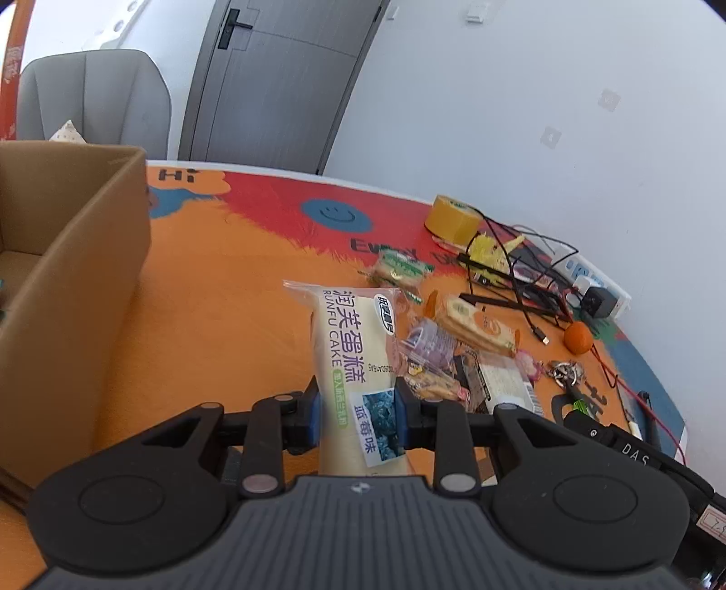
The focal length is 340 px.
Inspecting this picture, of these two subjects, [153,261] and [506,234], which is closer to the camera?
[153,261]

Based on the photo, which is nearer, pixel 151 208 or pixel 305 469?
pixel 305 469

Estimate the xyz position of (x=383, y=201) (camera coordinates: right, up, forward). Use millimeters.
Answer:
(38, 165, 524)

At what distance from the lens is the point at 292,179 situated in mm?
474

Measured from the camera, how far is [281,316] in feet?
0.82

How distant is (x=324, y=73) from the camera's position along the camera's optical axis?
1535 millimetres

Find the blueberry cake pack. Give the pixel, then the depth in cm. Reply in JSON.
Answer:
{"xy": [351, 358], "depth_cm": 13.9}

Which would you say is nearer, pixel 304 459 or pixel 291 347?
pixel 304 459

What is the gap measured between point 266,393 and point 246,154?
1.85m

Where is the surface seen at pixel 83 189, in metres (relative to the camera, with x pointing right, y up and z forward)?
(-0.187, 0.077, 0.162)

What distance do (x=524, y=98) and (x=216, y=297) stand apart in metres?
0.95

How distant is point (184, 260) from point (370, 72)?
5.636 ft

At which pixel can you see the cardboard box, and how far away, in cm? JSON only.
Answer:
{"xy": [76, 282], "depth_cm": 10.3}

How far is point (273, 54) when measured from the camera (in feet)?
4.46

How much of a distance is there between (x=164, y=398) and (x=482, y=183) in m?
0.98

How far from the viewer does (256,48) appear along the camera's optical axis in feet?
4.27

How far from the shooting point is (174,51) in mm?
1129

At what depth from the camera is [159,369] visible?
0.578 feet

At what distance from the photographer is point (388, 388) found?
0.14 metres
